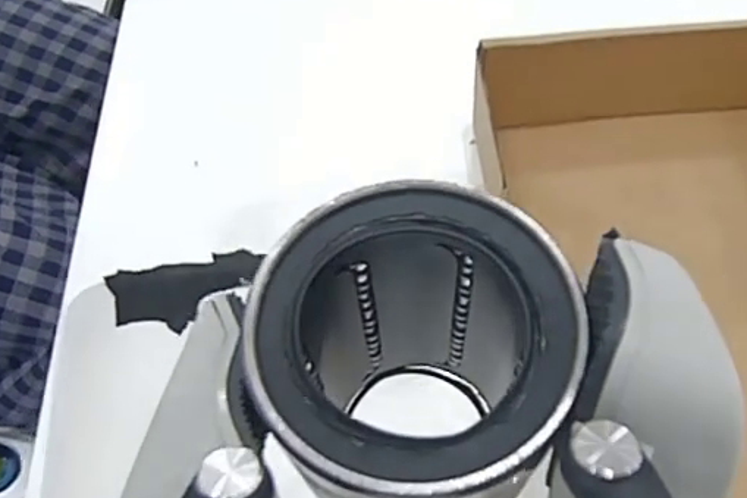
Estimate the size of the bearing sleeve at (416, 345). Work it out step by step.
Actual size ≈ 5.5 cm
Endpoints: (308, 213), (525, 480)
Apparent size = √((525 − 308)² + (480 − 213)²) = 344 px
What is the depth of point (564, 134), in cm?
43.9
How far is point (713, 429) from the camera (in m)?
0.098
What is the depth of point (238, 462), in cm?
9.0
